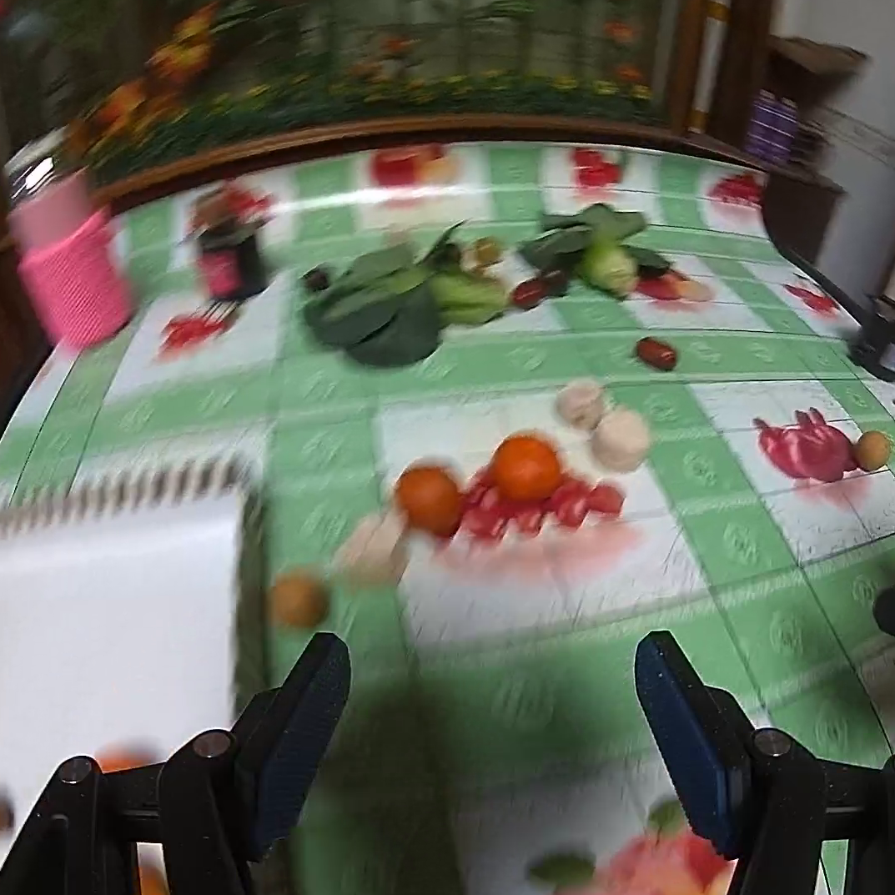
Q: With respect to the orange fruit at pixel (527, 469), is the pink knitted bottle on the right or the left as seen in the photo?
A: left
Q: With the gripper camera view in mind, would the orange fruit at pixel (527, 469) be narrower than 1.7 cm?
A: no
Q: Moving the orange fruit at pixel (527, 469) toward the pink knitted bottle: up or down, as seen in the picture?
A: up
